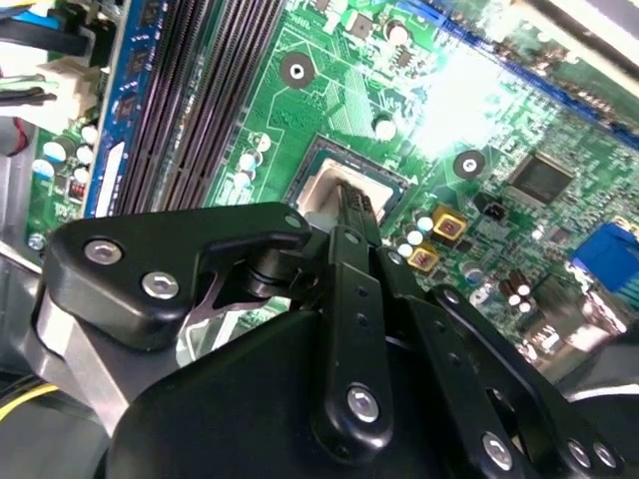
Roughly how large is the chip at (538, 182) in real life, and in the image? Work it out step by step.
Physical size: about 1.9 cm
Opposite edges: (525, 202), (553, 161)
Apparent size = sqrt((553 - 525)^2 + (202 - 161)^2) = 50 px
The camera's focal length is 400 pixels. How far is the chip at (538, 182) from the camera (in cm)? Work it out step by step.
Depth = focal length * physical size / apparent size = 400 * 1.9 / 50 = 15.2 cm
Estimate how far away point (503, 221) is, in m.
0.158
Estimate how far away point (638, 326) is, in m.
0.127
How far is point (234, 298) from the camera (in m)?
0.107
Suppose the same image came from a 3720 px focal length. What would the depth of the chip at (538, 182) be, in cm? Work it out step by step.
Depth = focal length * physical size / apparent size = 3720 * 1.9 / 50 = 141.4 cm
